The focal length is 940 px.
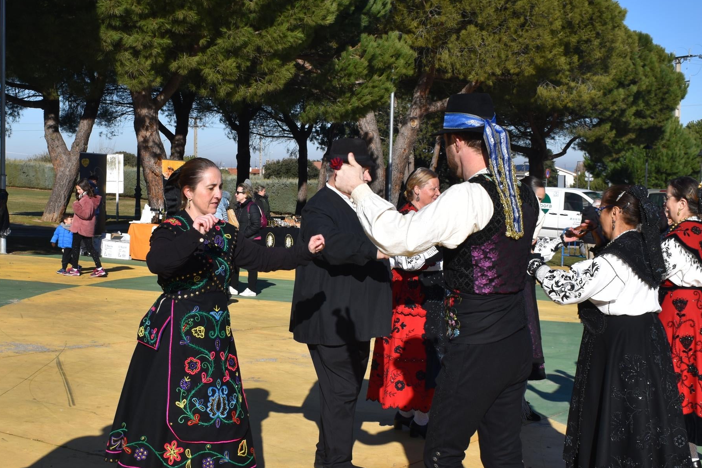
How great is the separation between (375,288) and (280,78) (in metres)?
18.5

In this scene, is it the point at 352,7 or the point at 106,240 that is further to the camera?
the point at 352,7

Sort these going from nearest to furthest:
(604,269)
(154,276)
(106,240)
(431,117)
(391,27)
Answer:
(604,269) < (154,276) < (106,240) < (391,27) < (431,117)

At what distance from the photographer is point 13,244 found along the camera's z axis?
2306 centimetres

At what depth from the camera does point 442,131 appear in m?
3.97

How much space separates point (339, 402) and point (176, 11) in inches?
678

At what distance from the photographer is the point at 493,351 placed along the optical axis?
3.80 meters

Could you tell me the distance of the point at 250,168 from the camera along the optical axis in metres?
45.4

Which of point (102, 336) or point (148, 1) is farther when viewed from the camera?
point (148, 1)

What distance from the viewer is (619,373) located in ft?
15.5

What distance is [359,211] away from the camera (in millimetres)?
4003

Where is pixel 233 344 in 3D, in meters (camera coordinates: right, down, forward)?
(-0.57, 0.54, 4.51)

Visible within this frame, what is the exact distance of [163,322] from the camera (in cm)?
440

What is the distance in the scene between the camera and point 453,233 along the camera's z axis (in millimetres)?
3737

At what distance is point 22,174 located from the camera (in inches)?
2685

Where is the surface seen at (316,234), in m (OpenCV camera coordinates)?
(-0.19, 0.00, 5.01)

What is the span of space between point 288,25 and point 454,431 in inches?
795

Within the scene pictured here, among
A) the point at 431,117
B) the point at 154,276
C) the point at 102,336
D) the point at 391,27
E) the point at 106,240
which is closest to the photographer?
the point at 102,336

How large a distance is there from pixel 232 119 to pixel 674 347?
121 feet

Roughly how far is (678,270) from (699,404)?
805 mm

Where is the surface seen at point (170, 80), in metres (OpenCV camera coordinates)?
(-4.54, -3.87, 23.52)

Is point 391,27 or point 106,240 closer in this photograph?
point 106,240

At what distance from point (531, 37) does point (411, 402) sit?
2833 cm
